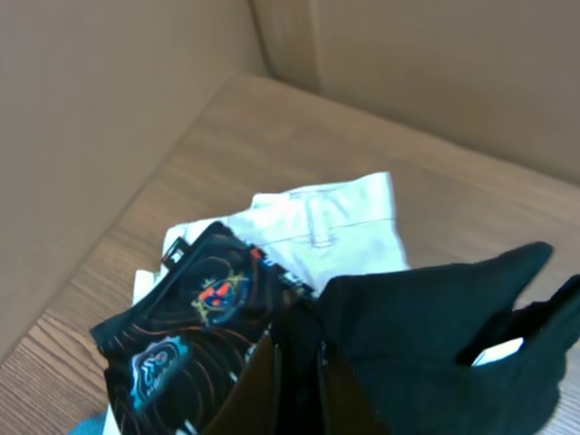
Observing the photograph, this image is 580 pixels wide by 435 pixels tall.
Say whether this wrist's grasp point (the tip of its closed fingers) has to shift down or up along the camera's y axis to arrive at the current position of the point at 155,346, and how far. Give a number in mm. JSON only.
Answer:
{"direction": "down", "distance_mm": 56}

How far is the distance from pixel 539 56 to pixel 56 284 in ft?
1.64

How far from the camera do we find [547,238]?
0.38 m

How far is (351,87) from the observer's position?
0.47 m

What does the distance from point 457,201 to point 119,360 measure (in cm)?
34.8

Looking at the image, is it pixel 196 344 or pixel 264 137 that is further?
pixel 264 137

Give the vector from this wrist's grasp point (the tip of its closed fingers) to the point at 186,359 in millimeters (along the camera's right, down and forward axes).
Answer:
(-70, 61, 168)

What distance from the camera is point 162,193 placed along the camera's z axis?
18.15 inches

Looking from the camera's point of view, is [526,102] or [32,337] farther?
[32,337]

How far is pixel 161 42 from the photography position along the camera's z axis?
1.289 feet

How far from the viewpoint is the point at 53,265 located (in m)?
0.40

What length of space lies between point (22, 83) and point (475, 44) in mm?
371

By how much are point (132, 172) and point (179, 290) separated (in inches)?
7.73

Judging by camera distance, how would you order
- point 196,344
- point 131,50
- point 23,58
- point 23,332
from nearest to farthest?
point 196,344, point 23,58, point 131,50, point 23,332

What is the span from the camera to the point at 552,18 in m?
0.29

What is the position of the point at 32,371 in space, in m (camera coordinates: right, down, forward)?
(-0.251, 0.150, 0.385)

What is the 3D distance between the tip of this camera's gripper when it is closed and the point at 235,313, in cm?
18.8

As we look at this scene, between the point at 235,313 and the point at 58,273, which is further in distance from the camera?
the point at 58,273

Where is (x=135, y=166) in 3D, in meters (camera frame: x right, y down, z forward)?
(-0.170, -0.057, 0.437)

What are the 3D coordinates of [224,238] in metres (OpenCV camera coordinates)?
(-0.052, 0.017, 0.311)

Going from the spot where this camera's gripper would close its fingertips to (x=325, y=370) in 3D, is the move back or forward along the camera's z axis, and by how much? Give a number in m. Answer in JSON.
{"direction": "back", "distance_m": 0.021}

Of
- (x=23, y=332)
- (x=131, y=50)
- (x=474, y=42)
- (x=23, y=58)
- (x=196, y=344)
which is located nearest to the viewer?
(x=196, y=344)

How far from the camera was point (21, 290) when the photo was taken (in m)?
0.38

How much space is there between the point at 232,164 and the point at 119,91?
0.474 feet

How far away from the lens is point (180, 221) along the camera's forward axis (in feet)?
1.45

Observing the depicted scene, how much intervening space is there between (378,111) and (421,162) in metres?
0.09

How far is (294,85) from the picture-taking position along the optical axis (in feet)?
1.73
